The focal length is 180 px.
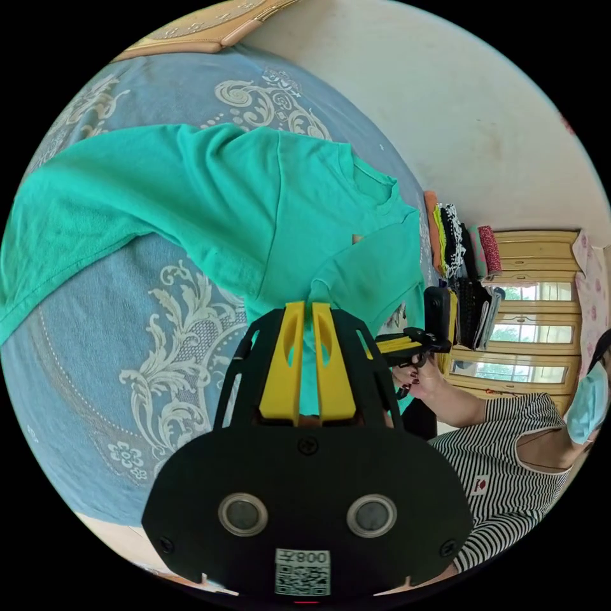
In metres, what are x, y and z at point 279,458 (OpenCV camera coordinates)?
(-0.009, 0.045, 0.043)

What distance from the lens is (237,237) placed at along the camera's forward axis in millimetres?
184

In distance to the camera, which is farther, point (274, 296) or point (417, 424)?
point (417, 424)

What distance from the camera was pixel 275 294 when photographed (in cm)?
21.3

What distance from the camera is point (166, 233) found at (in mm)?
131

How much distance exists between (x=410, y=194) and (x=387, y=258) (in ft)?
1.748

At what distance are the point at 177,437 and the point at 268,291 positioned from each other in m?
0.210

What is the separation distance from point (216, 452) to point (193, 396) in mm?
165

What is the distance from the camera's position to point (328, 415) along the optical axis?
6.1 centimetres

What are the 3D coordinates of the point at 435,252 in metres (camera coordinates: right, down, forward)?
(0.727, -0.334, 0.830)

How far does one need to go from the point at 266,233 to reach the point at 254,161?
3.90 inches

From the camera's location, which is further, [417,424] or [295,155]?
[417,424]

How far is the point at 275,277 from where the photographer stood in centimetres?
21.8

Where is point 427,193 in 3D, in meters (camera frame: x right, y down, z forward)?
(0.740, -0.727, 0.811)

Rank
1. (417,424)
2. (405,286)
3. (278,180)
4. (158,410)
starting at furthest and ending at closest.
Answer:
(417,424), (405,286), (278,180), (158,410)

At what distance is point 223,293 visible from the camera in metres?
0.191

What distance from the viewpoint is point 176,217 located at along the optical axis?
0.121 meters

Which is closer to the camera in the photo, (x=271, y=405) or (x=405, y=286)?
(x=271, y=405)

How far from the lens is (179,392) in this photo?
0.155 m

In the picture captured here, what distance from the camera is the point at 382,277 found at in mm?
412

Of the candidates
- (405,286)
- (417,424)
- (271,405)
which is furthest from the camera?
(417,424)

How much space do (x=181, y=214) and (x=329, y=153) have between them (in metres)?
0.323

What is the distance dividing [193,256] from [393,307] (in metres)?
0.448
